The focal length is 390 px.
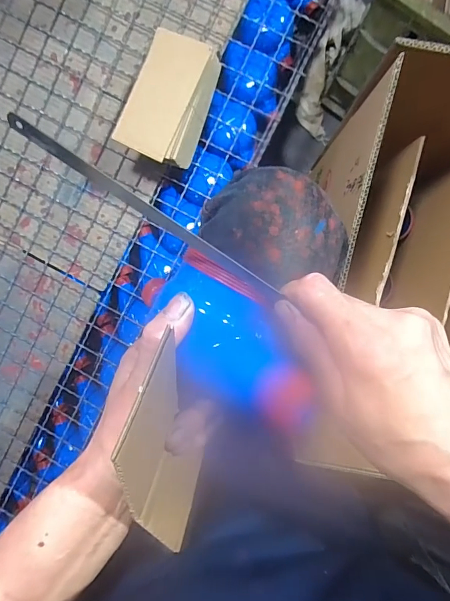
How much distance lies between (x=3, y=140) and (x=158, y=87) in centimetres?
25.8

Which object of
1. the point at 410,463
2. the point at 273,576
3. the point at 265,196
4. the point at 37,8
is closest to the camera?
the point at 410,463

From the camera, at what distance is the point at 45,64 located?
56.3 centimetres

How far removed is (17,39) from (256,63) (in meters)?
0.344

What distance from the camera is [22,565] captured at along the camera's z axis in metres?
0.224

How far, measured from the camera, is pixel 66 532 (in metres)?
0.228

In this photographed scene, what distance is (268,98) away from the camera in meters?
0.574

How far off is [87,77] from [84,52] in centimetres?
3.4

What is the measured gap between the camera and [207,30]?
0.552 m

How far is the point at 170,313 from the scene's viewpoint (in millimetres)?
226

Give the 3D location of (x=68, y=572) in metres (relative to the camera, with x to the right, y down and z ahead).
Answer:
(-0.095, 0.165, 0.236)

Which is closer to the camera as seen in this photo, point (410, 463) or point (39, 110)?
point (410, 463)

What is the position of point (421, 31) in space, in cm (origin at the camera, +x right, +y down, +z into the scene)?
(24.4, -33.4, 48.2)

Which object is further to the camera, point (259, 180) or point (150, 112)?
point (150, 112)

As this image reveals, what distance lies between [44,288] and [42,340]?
7.9cm

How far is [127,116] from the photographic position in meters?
0.498

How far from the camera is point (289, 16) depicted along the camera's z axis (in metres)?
0.548

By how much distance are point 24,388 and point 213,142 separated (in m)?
0.466

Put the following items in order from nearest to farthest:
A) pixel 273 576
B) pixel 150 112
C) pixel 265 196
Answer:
pixel 273 576
pixel 265 196
pixel 150 112

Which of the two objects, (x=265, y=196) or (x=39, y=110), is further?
(x=39, y=110)

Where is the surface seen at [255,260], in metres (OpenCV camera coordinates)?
(0.023, -0.030, 0.293)

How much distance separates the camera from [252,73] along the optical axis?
0.564m

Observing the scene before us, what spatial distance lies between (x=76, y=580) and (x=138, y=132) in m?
0.464
